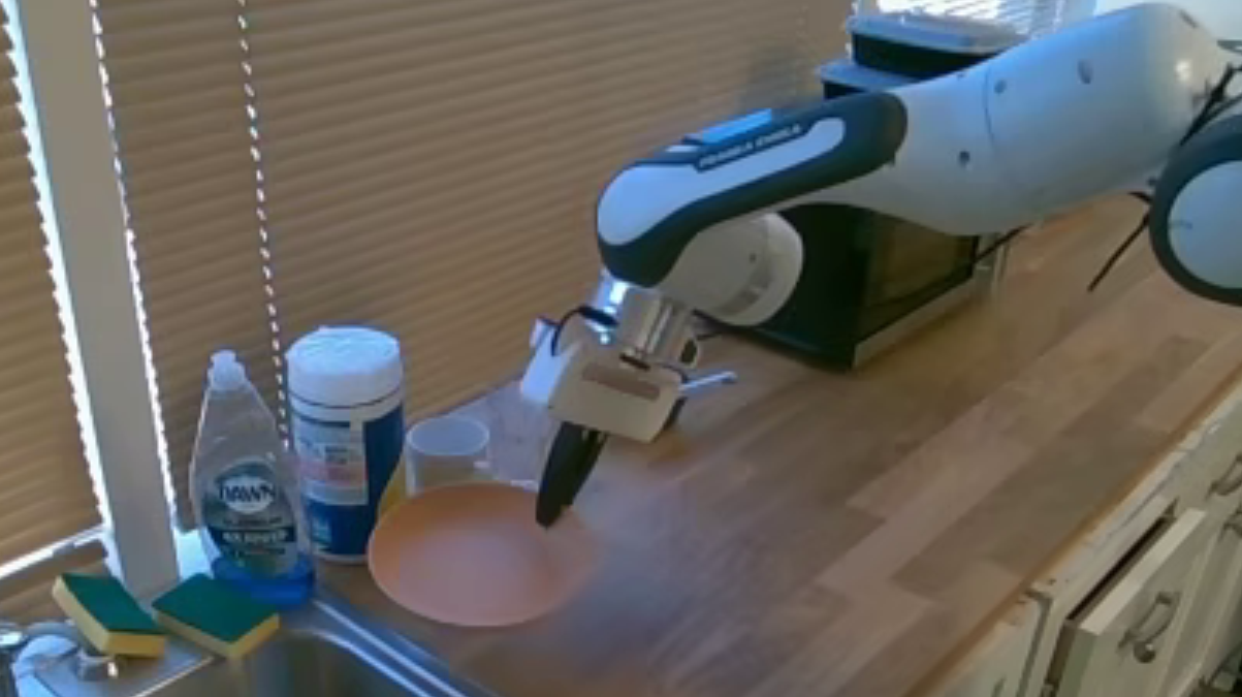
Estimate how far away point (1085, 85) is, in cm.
72.7
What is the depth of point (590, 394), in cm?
105.4
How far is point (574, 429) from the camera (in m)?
1.080
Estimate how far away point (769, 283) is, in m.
0.963
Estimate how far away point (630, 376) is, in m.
1.093
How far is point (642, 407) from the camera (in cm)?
112.6
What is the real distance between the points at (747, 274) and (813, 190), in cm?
12.4
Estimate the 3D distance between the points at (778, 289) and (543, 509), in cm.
28.4
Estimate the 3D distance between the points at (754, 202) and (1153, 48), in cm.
24.8
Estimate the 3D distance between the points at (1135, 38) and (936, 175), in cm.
12.9
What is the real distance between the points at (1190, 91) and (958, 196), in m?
0.138
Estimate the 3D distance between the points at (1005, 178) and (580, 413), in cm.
38.9
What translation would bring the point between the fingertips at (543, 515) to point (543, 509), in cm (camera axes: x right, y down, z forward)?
-0.1, -0.6, -0.9
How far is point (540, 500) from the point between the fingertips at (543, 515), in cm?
1.6
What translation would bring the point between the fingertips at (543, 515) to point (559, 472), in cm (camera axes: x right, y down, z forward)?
1.2, -3.9, -2.3
